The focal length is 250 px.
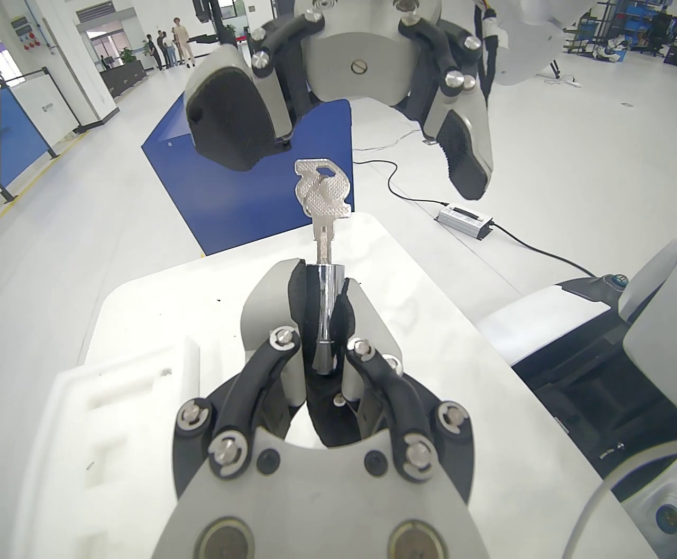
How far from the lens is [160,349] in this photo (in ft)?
1.185

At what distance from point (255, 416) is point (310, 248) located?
472mm

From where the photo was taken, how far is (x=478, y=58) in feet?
0.366

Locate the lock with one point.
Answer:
(326, 297)

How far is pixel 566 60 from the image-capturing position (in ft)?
12.438

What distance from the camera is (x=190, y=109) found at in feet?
0.370

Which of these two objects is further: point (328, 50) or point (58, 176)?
point (58, 176)

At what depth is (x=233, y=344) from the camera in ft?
1.297

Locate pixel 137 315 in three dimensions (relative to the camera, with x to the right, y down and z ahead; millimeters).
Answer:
(-348, 59, 462)

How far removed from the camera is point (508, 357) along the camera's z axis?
0.578 meters

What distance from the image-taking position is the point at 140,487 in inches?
9.71

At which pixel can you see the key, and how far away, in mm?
(322, 188), 126 mm

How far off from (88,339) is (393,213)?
1.852m

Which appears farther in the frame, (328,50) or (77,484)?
(77,484)

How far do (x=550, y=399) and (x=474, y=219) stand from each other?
3.502 ft

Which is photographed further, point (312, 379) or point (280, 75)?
point (280, 75)

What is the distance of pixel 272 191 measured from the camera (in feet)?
1.844

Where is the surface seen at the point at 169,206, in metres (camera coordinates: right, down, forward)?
(-1.256, -0.631, 2.018)

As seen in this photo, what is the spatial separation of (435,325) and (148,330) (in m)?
0.478
